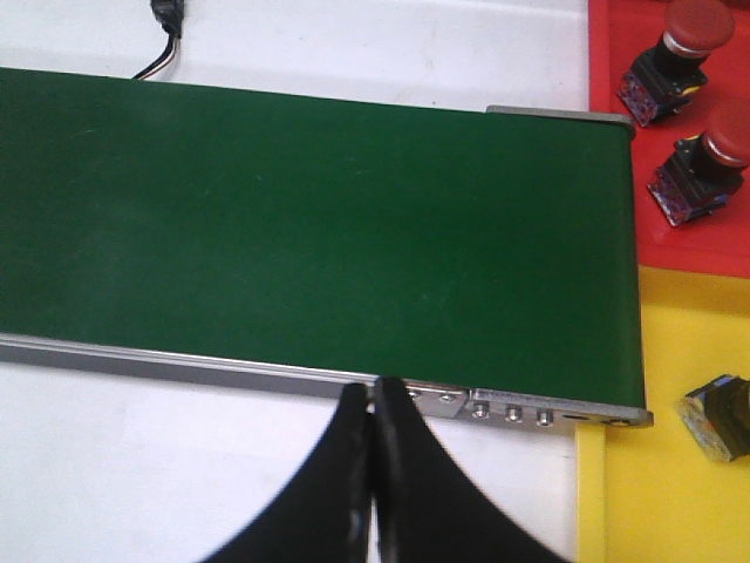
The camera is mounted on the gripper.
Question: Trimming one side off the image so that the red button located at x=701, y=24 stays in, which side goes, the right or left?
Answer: Left.

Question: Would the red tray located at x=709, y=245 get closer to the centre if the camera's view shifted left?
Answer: No.

